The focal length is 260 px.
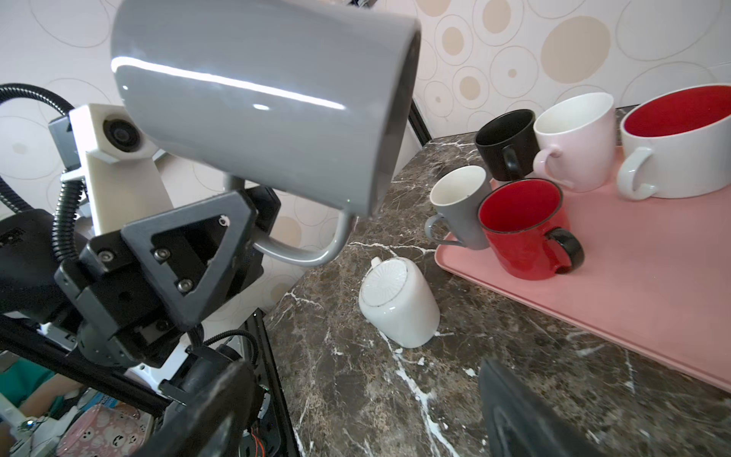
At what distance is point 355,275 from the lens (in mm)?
548

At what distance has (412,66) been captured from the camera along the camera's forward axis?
9.9cm

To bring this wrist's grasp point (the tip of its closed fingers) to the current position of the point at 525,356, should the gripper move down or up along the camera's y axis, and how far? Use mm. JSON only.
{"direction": "down", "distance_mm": 75}

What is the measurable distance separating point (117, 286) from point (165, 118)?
0.322ft

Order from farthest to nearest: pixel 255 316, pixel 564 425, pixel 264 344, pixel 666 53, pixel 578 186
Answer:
pixel 255 316 > pixel 264 344 > pixel 666 53 > pixel 578 186 > pixel 564 425

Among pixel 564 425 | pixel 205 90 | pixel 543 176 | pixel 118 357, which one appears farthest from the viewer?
pixel 543 176

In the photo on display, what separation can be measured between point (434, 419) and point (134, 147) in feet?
1.146

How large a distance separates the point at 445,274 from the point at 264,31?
1.256 feet

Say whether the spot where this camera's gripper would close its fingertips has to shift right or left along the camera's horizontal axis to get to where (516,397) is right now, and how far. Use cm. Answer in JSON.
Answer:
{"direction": "right", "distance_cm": 4.3}

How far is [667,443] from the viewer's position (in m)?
0.181

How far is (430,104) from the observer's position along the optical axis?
78.7 centimetres

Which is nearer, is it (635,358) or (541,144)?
(635,358)

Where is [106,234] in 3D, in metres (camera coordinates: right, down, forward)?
(-0.141, 0.004, 0.139)

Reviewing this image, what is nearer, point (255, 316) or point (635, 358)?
point (635, 358)

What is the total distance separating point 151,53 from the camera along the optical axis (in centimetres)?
9.1

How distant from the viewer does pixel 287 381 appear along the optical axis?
1.470ft

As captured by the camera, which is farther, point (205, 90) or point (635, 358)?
point (635, 358)

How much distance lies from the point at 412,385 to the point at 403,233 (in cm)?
29.5

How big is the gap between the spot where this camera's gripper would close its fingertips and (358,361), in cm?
32.4

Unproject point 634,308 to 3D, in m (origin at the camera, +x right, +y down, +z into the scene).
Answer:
(0.254, 0.071, 0.240)

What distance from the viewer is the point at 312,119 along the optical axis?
0.086m

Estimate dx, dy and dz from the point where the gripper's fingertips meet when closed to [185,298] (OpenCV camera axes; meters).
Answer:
(-0.104, -0.012, 0.052)

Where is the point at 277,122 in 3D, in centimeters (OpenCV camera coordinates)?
(-3.0, -3.4, 9.0)

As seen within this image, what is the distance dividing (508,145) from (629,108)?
0.819 feet

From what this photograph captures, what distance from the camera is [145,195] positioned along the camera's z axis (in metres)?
0.174

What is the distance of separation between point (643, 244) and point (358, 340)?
0.372 m

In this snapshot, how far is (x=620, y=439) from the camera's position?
0.194m
